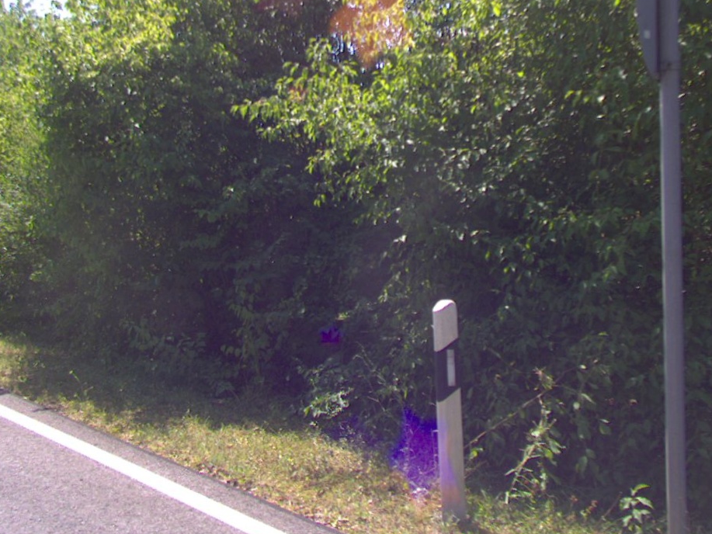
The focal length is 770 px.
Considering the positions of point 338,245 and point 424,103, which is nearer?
point 424,103

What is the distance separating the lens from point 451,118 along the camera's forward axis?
5.57m

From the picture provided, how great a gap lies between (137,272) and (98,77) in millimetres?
2499

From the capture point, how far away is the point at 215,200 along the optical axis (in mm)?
7660

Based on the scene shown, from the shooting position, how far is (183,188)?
7.80m

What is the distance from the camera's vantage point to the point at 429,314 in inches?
266

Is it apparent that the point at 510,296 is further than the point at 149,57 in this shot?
No

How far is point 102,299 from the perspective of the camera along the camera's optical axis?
8152mm

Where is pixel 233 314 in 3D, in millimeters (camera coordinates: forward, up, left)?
(8261, -486, 1316)

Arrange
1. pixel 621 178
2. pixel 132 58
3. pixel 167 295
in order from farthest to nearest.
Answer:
1. pixel 167 295
2. pixel 132 58
3. pixel 621 178

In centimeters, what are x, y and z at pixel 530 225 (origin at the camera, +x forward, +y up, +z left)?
(527, 28, -116)

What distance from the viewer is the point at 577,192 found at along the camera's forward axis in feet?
16.5

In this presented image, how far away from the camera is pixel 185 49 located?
718 cm

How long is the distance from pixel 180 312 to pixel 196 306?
0.63 m

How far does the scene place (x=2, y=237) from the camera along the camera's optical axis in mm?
10402

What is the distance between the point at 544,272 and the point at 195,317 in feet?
16.3

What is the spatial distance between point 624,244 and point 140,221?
18.9 ft

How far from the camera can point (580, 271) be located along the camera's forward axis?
4.91 metres

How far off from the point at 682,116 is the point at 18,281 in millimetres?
9176

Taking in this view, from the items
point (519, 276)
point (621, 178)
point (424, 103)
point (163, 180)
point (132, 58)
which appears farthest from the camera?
point (163, 180)

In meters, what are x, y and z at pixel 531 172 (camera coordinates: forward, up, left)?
(5.28, 0.62, -1.18)

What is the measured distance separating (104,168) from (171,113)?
1.06m

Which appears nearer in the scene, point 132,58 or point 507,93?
point 507,93
